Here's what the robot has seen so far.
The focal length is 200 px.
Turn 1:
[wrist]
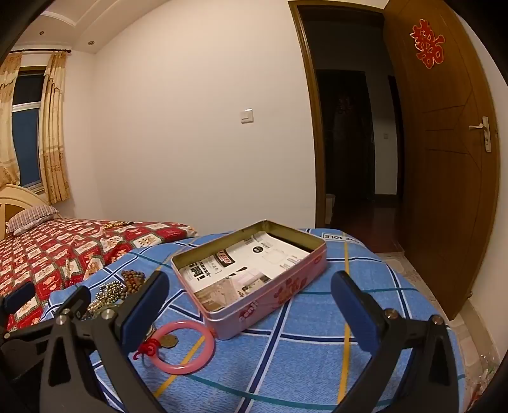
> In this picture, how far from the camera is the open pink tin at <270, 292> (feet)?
roughly 0.7 ft
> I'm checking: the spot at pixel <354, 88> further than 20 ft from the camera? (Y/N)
N
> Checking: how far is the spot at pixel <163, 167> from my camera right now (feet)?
roughly 4.8 ft
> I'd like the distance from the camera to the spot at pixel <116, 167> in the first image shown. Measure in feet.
roughly 5.3 ft
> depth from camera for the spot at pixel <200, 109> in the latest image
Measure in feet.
roughly 4.1 ft
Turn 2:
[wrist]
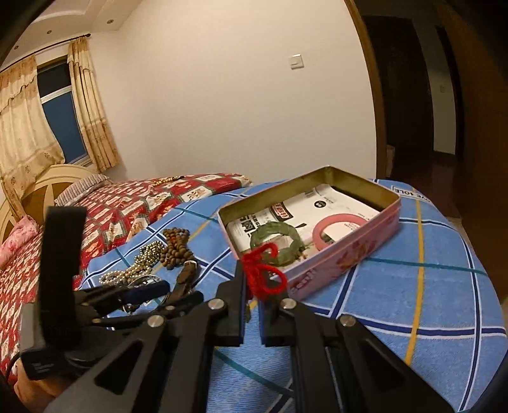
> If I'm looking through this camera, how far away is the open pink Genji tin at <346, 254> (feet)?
roughly 0.5 ft
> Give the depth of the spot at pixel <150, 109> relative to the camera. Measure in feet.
roughly 5.5 ft
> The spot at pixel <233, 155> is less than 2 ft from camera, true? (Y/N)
N
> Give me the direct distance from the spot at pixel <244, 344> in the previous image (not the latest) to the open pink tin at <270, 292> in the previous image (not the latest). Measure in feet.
roughly 0.2 ft
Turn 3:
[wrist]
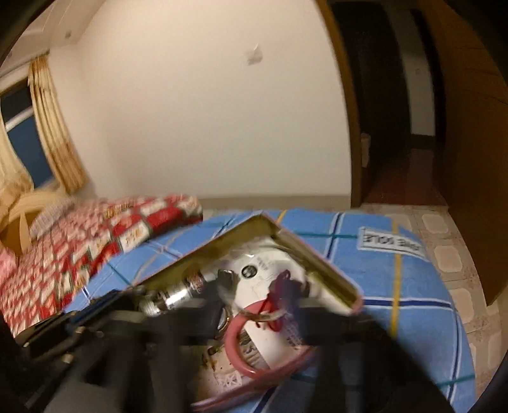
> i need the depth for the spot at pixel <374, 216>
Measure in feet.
roughly 0.7 ft
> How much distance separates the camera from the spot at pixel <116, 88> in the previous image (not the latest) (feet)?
roughly 4.9 ft
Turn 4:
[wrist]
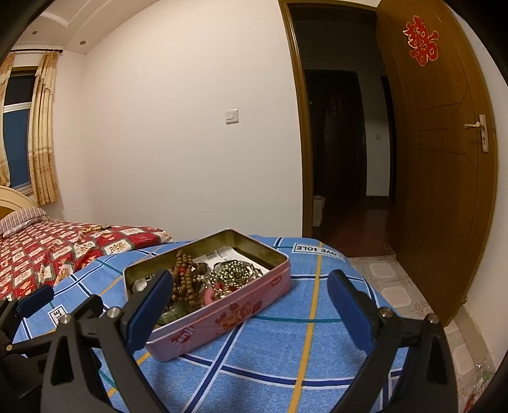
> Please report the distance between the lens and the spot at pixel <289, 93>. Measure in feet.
roughly 3.4 ft
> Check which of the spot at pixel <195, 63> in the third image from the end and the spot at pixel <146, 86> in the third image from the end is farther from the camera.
the spot at pixel <146, 86> in the third image from the end
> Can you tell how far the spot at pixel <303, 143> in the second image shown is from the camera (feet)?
roughly 3.9 ft
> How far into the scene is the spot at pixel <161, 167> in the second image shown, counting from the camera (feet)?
roughly 6.8 ft
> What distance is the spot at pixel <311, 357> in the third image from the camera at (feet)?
roughly 0.3 ft
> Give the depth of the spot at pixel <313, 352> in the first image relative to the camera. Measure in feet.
roughly 0.5 ft
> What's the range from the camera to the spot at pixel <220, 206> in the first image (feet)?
roughly 4.8 ft
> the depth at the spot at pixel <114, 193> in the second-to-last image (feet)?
roughly 6.3 ft
